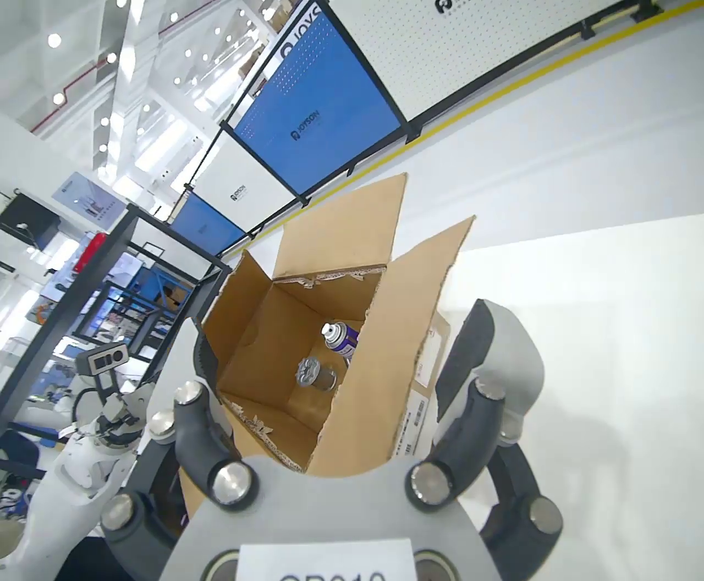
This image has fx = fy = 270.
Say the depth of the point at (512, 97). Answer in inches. Its depth is about 59 in.
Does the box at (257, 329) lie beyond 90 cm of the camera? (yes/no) No
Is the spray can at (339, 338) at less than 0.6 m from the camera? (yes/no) Yes
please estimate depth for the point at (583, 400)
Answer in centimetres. It's about 24 cm away.
